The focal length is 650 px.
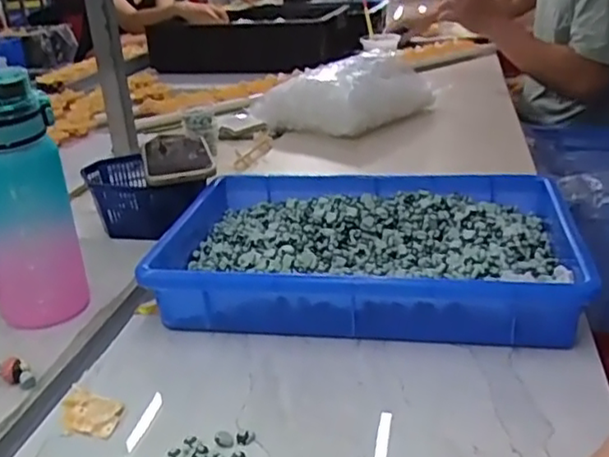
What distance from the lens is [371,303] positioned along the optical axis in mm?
523

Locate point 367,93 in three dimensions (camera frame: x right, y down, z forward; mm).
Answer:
(107, -228, 1104)

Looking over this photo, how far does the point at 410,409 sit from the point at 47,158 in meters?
0.366

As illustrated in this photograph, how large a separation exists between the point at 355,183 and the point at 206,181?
17.1 centimetres

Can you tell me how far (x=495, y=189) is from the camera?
697 mm

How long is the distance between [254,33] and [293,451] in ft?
4.472

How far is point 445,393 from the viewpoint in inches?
18.97

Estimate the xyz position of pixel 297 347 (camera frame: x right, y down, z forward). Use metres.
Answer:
(-0.005, 0.098, 0.538)

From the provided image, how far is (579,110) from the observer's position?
1432 millimetres

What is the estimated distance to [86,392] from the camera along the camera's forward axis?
484mm

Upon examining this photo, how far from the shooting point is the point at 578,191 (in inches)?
38.23

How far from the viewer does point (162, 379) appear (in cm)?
50.7

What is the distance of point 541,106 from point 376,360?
118.2 centimetres

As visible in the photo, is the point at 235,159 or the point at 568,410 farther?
the point at 235,159

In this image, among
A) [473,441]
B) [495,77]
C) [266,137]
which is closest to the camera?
[473,441]

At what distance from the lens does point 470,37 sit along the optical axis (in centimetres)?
170.9

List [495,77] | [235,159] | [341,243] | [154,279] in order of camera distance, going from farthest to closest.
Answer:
[495,77]
[235,159]
[341,243]
[154,279]

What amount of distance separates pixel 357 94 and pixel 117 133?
38.6cm

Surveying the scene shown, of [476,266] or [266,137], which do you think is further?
[266,137]

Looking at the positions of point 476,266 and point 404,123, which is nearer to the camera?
point 476,266

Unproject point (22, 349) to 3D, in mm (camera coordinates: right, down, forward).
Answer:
(-240, 103, 558)

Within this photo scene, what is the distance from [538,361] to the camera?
507mm

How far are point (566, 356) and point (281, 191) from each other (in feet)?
1.168
